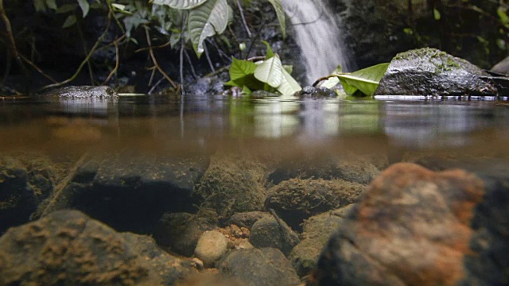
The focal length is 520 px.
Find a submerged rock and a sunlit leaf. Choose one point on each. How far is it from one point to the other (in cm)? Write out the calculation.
Submerged rock: pixel (433, 75), depth: about 157.6 cm
Sunlit leaf: pixel (363, 79), depth: about 167.8 cm
Gap in the image plane: about 19.2 cm
Depth gap = 167.8 - 157.6 = 10.2 cm
Total distance = sqrt(gap in the image plane^2 + depth gap^2) = sqrt(19.2^2 + 10.2^2) = 21.7 cm
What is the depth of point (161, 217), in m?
0.853
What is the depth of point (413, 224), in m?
0.640
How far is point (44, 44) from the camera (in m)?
2.219
